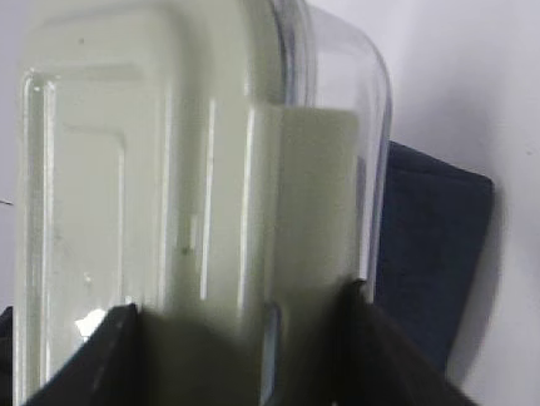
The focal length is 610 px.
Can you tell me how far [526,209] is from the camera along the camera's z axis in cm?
33.7

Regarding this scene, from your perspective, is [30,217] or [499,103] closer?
[30,217]

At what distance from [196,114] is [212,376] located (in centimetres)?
4.3

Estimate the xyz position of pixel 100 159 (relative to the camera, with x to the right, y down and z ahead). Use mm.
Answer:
(-34, -9, 122)

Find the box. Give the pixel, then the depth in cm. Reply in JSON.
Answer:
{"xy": [157, 186], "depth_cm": 10.6}

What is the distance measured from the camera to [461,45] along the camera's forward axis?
42.6 cm

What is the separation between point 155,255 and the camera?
105mm

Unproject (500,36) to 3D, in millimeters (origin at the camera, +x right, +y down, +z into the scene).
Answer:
(144, -104, 396)

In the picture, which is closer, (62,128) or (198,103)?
(198,103)

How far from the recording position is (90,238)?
0.126m

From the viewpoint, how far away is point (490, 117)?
38.1 centimetres

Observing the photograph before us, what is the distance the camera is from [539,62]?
0.361 m

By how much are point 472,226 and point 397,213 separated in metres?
0.052

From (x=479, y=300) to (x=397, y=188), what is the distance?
83mm

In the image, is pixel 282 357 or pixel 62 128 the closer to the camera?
pixel 282 357

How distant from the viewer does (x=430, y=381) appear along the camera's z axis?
8.8 centimetres

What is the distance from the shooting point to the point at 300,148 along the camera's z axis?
0.098 metres
